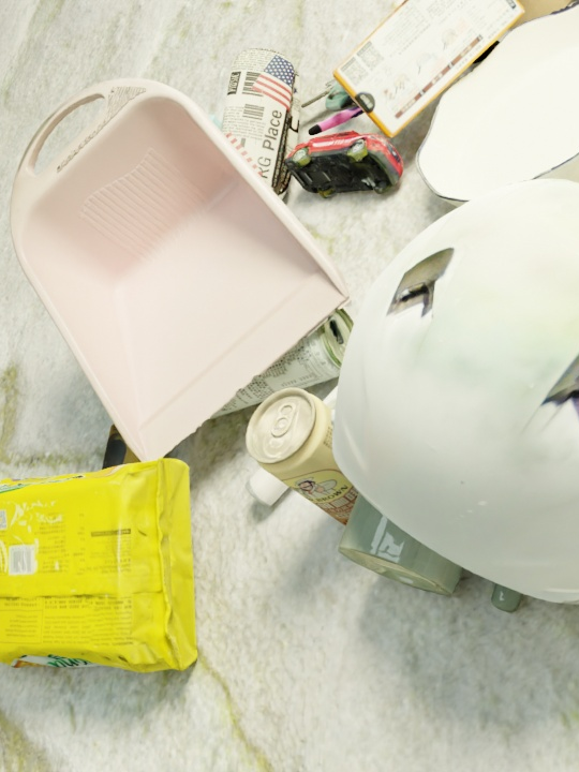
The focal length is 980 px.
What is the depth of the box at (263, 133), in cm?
94.5
